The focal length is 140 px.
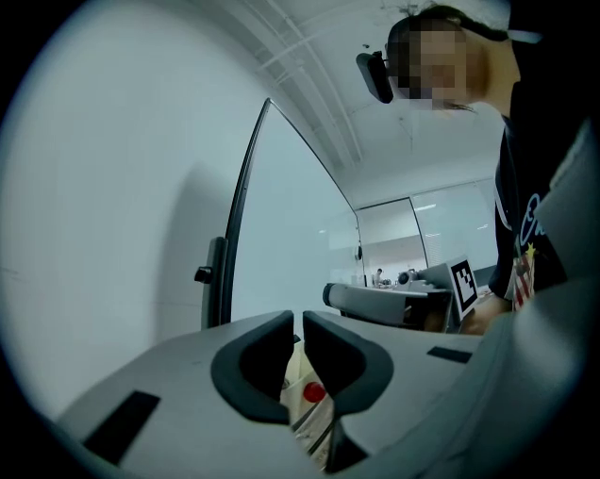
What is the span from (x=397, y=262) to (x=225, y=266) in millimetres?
2391

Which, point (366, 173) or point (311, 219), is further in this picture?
point (366, 173)

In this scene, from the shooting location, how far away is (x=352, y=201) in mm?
2432

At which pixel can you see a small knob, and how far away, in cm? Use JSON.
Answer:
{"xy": [204, 275], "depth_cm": 17.1}

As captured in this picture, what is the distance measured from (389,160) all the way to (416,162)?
0.494 meters

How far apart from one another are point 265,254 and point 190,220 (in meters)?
0.325

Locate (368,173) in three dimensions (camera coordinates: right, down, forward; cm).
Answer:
(126.1, -121.5, 234.7)

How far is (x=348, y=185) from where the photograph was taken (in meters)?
2.527

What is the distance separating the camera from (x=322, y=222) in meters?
0.538

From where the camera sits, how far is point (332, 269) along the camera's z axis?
552 mm

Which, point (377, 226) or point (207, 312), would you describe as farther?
point (377, 226)

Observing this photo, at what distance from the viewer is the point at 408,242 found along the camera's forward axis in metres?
1.882

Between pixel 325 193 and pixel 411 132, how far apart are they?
266.1 cm

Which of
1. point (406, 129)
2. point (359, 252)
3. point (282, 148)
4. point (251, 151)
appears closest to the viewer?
point (251, 151)

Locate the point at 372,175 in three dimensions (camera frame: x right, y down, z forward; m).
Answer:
(1.309, -1.161, 2.300)

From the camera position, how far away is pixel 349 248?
0.811m

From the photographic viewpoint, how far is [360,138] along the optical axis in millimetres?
2095

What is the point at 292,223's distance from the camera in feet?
1.244
